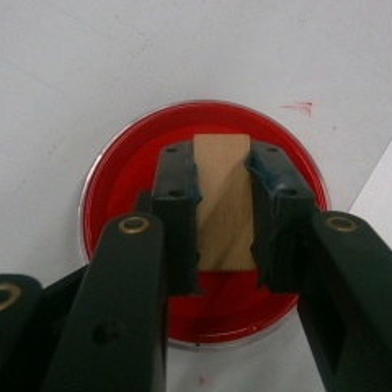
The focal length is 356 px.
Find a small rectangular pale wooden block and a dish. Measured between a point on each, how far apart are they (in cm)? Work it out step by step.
Small rectangular pale wooden block: pixel (224, 200), depth ≈ 9.9 cm
Dish: pixel (124, 172), depth ≈ 11.4 cm
Gap in the image plane ≈ 3.2 cm
Depth gap = 11.4 - 9.9 = 1.5 cm
Straight-line distance = √(gap in the image plane² + depth gap²) = √(3.2² + 1.5²) = 3.5 cm
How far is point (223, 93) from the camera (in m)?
0.135
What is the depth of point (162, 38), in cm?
14.1
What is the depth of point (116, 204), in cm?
11.1
